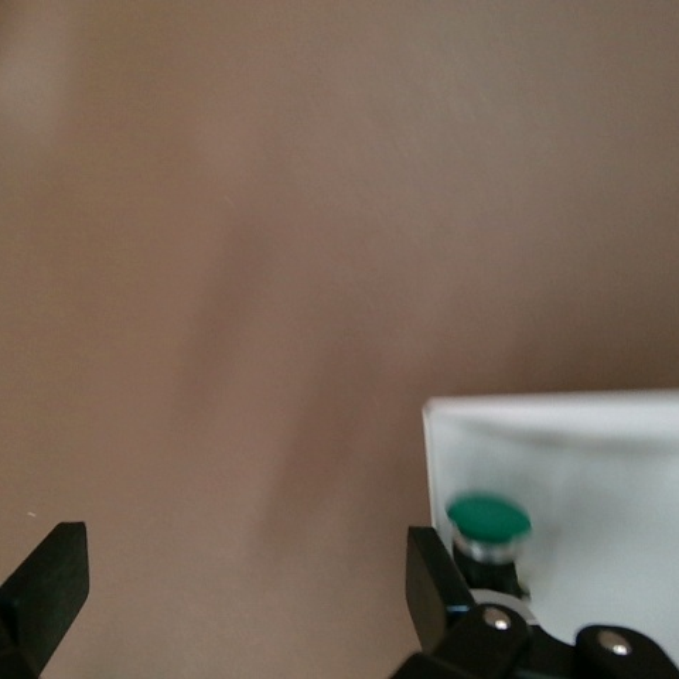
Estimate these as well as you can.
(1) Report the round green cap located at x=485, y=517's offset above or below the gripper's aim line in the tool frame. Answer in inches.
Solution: down 1.9
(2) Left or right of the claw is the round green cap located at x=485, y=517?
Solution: right
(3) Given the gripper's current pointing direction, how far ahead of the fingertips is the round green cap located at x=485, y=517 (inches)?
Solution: 4.8
